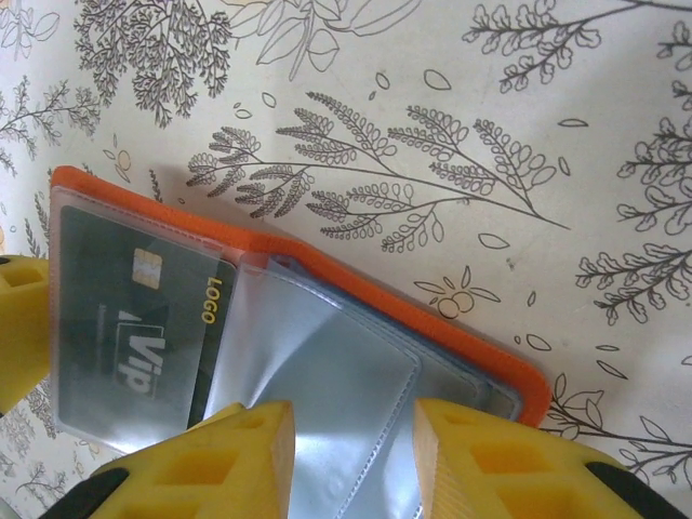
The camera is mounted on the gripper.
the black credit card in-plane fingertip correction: 2.2 in to the left and 0.5 in up
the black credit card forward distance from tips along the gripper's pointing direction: 1.2 in
